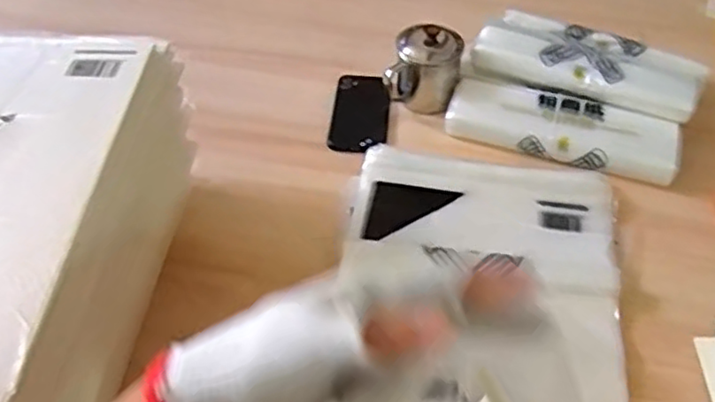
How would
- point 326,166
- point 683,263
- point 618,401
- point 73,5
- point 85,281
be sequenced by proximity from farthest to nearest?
point 73,5
point 326,166
point 683,263
point 618,401
point 85,281

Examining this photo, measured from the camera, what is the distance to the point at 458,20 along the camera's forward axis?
106.0cm

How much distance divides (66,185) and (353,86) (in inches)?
18.22

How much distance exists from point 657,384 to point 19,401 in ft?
1.766

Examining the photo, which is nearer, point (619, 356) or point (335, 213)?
point (619, 356)

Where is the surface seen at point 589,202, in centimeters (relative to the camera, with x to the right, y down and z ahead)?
(27.5, 0.2, 76.3)

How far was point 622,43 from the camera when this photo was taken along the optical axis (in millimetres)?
874

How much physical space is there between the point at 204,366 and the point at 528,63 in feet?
2.155

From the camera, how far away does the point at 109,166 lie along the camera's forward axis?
0.544m

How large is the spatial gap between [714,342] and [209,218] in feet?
1.788

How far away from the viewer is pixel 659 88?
31.20 inches

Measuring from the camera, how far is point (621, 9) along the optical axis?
3.433 feet

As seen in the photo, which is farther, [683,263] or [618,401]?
[683,263]

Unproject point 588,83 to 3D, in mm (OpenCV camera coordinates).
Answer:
(293, -149, 814)

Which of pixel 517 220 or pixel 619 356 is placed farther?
pixel 517 220

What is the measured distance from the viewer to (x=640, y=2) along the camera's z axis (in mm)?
1051

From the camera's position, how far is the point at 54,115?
1.901ft

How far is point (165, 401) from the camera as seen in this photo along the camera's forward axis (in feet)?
0.979

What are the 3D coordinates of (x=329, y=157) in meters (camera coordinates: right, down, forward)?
(-0.033, -0.055, 0.827)

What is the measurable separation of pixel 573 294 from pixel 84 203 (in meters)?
0.460

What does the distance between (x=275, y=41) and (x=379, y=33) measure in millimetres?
161

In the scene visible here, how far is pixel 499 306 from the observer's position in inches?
12.27

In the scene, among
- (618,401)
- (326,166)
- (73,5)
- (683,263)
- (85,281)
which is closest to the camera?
(85,281)
